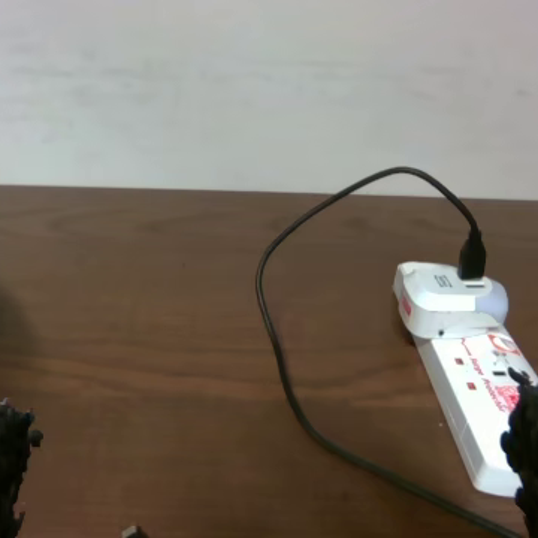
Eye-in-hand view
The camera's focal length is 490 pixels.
Question: Which way, left or right, is the wrong direction to pan the camera to centre the white adapter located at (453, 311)?
A: right B: left
Answer: B

Question: Would a small move of the gripper to the camera's right take it farther from the white adapter?
A: no B: yes
Answer: A

